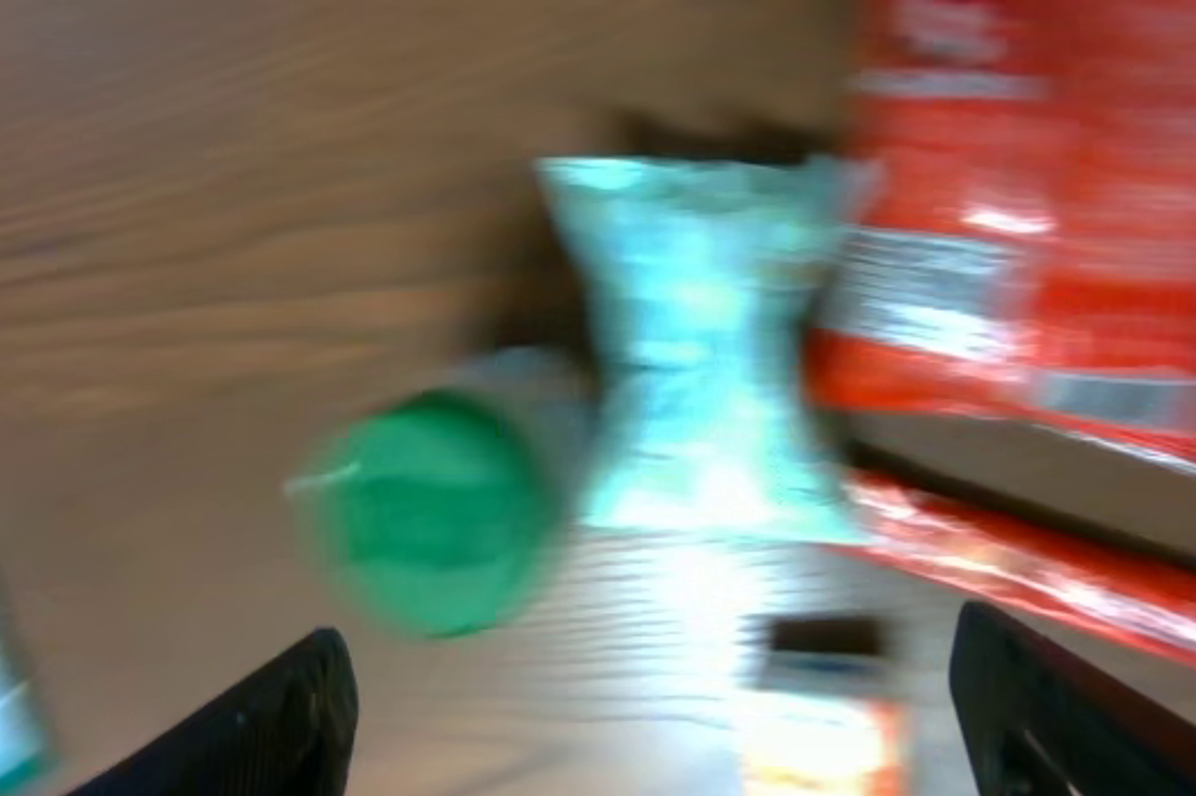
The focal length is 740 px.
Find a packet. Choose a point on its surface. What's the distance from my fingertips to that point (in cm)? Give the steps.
Where the fingertips would meet: at (633, 679), depth: about 9.5 cm
Packet: at (699, 238), depth: about 20.4 cm
Ahead = object depth - fingertip depth = 20.4 - 9.5 = 10.9 cm
Right of the fingertips: about 1.8 cm
Down from the fingertips: about -8.1 cm
Straight-line distance = sqrt(ahead^2 + right^2 + down^2) = sqrt(10.9^2 + 1.8^2 + (-8.1)^2) = 13.7 cm
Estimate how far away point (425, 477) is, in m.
0.191
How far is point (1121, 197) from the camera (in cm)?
17.1
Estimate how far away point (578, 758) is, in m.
0.314
